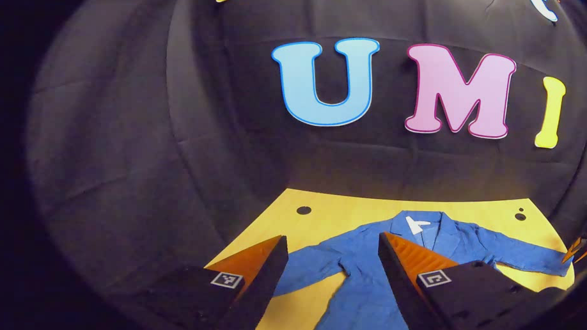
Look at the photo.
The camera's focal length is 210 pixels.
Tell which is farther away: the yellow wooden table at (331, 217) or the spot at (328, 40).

The yellow wooden table at (331, 217).

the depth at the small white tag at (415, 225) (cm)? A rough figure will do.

Approx. 54 cm.

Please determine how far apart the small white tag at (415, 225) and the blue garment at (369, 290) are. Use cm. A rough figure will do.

Approx. 31 cm.

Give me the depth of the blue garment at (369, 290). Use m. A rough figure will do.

Approx. 0.35 m.

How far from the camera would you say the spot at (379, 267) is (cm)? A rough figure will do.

Approx. 41 cm.

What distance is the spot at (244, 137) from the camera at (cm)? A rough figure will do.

Approx. 81 cm.

